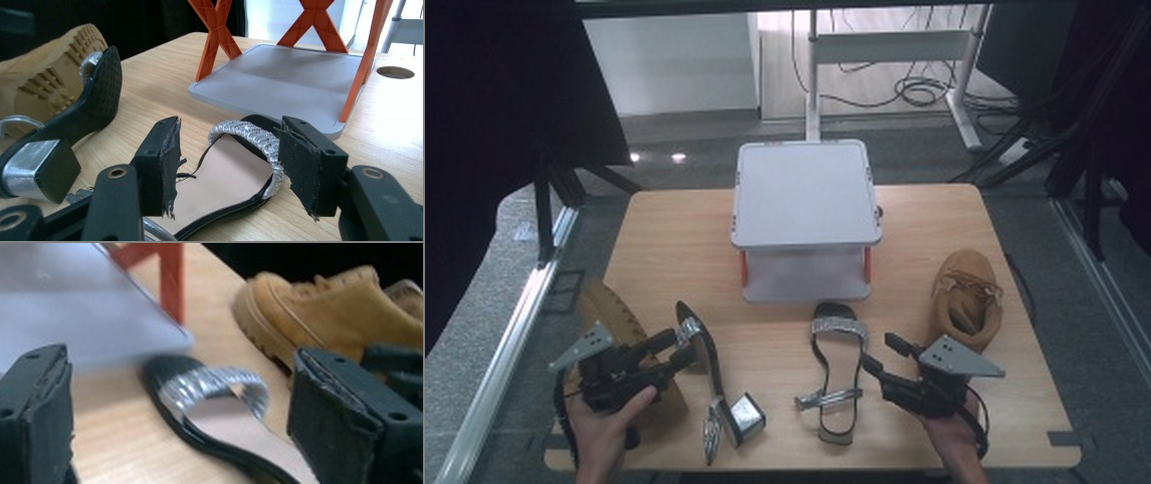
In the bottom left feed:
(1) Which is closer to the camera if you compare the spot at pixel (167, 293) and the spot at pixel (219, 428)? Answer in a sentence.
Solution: The spot at pixel (219, 428) is closest.
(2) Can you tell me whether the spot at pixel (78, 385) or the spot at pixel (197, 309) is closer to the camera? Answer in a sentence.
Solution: The spot at pixel (78, 385) is nearer the lens.
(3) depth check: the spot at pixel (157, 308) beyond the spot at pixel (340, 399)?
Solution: Yes
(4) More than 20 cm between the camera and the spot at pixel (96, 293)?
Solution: Yes
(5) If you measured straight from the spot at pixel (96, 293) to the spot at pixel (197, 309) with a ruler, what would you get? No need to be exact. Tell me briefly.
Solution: Somewhere around 16 cm.
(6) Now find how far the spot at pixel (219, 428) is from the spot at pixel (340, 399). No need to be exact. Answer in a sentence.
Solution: It's about 27 cm.
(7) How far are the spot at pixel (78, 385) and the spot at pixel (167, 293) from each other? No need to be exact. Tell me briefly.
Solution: roughly 18 cm
